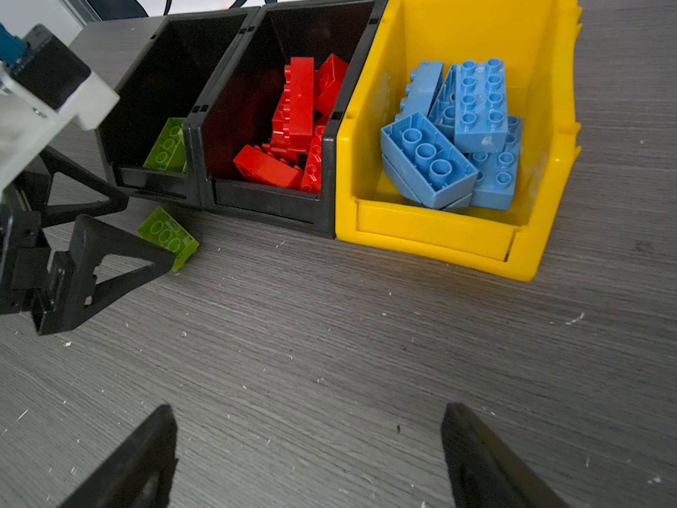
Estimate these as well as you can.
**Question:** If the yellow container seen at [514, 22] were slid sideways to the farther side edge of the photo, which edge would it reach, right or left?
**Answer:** left

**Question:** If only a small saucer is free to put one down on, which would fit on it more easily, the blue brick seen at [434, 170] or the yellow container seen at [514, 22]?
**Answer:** the blue brick

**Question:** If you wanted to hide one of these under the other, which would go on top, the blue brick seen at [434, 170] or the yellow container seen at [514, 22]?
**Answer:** the yellow container

